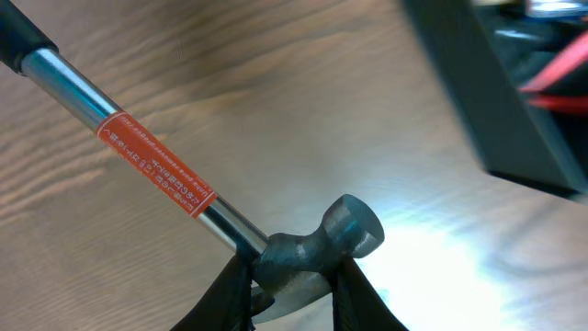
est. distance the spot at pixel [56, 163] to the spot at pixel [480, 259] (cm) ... 35.8
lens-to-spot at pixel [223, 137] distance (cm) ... 23.6
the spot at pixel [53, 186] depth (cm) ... 24.6
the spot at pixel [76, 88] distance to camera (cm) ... 7.5
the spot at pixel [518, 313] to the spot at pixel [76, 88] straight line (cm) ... 33.2
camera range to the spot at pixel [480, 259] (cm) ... 24.4
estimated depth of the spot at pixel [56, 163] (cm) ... 24.3
